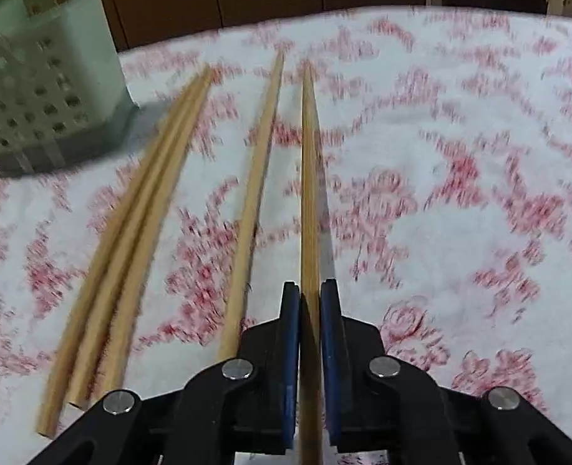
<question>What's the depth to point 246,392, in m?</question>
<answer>0.075 m</answer>
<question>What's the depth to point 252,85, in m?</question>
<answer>0.273 m</answer>
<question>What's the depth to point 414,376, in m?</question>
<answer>0.073 m</answer>
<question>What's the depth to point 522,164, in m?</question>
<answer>0.191 m</answer>
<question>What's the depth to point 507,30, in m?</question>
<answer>0.310 m</answer>
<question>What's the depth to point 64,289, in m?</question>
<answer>0.175 m</answer>
